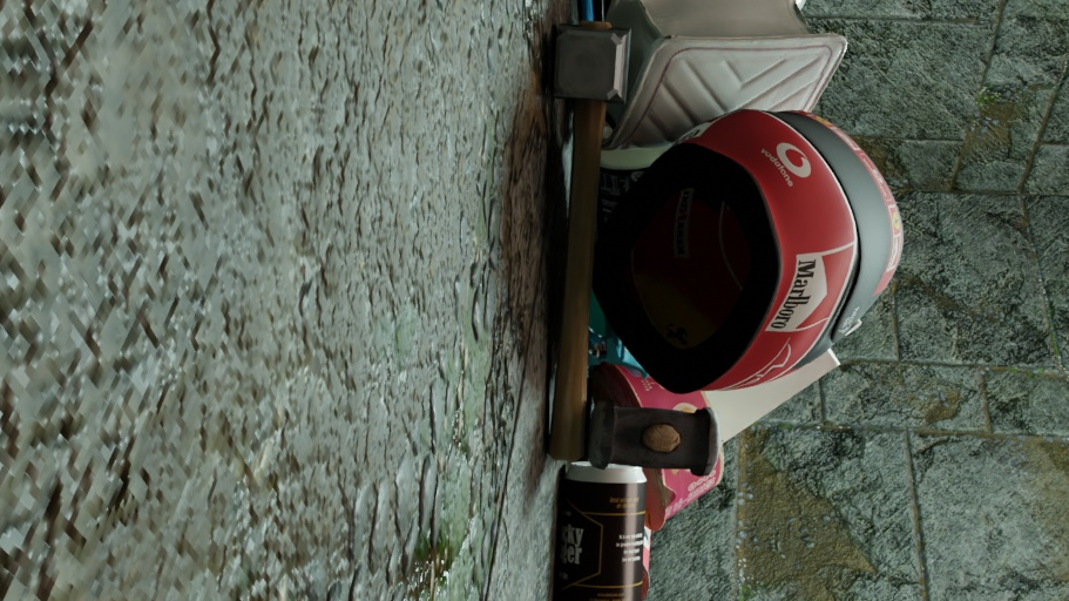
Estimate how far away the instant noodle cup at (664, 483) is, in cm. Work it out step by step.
Opposite edges: (593, 366), (663, 527)
Physical span across the view ≈ 17.7 cm
Apparent span = √((663 - 593)² + (527 - 366)²) = 176 px
Focal length ≈ 1080 px
Depth = focal length × physical span / apparent span = 1080 × 17.7 / 176 = 108.6 cm
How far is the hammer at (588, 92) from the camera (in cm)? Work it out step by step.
Opposite edges: (594, 22), (553, 459)
Physical span across the view ≈ 32.2 cm
Apparent span = √((594 - 553)² + (459 - 22)²) = 439 px
Depth = focal length × physical span / apparent span = 1080 × 32.2 / 439 = 79.2 cm
